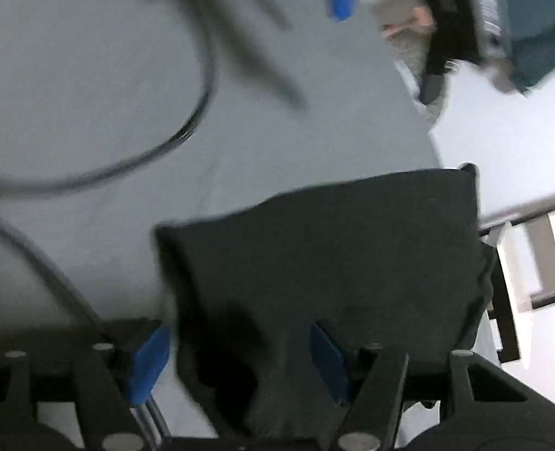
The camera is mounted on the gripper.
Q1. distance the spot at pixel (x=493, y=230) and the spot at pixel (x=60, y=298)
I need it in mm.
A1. 1423

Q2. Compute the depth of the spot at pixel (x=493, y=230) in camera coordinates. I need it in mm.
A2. 1271

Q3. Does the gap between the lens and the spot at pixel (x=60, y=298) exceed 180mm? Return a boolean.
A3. false

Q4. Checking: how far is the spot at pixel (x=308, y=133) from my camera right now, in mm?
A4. 272

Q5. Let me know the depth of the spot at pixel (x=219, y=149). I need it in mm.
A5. 202

